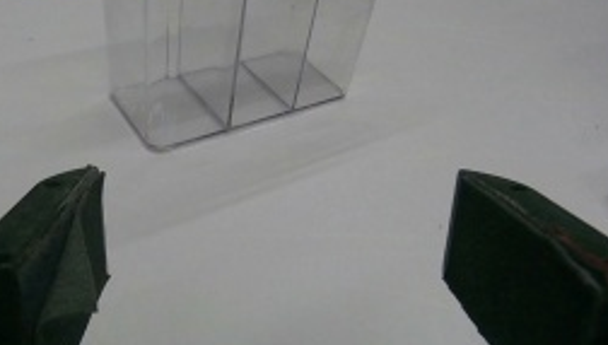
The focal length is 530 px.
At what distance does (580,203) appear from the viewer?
0.28m

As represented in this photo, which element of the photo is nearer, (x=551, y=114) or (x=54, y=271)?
(x=54, y=271)

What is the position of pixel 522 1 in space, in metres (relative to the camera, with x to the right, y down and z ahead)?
(0.187, -0.149, 0.490)

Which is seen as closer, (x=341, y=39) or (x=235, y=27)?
(x=235, y=27)

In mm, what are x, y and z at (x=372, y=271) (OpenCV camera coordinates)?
(27, 40, 220)

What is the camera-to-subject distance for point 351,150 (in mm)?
279

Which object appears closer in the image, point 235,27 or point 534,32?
point 235,27

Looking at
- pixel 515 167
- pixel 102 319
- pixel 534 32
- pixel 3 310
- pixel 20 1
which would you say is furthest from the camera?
pixel 534 32

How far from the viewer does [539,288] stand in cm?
8.0

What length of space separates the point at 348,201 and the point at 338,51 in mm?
84

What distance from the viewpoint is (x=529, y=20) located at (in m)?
0.46

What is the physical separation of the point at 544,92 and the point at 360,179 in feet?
0.57

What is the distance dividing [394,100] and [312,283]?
0.15 meters

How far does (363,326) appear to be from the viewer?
199 mm

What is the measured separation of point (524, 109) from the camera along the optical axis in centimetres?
34.7

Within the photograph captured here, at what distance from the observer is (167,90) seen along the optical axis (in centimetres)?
22.7

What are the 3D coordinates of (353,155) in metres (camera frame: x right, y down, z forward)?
(0.024, -0.009, 0.276)

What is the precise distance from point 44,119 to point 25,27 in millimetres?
101

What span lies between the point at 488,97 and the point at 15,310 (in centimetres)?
33.1

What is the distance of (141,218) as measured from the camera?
8.43 inches

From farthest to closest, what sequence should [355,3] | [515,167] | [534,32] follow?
[534,32]
[515,167]
[355,3]

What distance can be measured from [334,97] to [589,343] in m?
0.24

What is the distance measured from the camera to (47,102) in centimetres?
25.9
